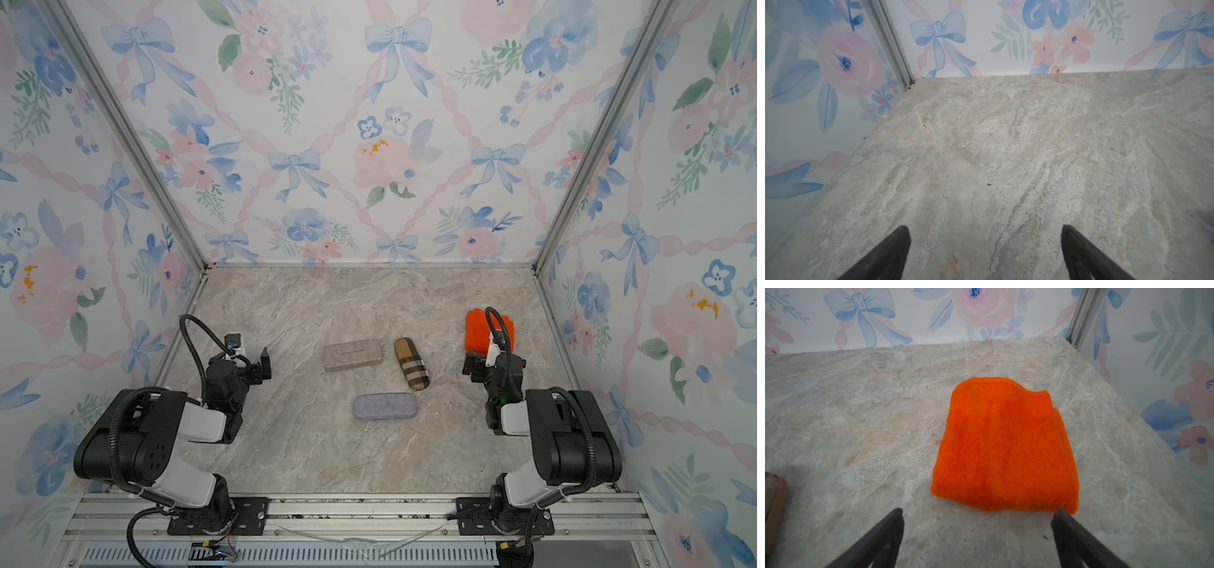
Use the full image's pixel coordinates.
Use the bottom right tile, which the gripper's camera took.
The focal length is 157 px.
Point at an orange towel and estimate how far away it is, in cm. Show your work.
Pixel: (1005, 445)
Edge pixels: (941, 442), (1070, 447)
Size in pixels = sqrt((1070 - 941)^2 + (447 - 442)^2) = 129 px
Actual size ≈ 13.7 cm
Depth = focal length * actual size / size in pixels = 157 * 13.7 / 129 = 16.7 cm
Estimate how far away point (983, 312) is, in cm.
37.9
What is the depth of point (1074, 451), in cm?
19.0
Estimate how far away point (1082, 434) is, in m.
0.205
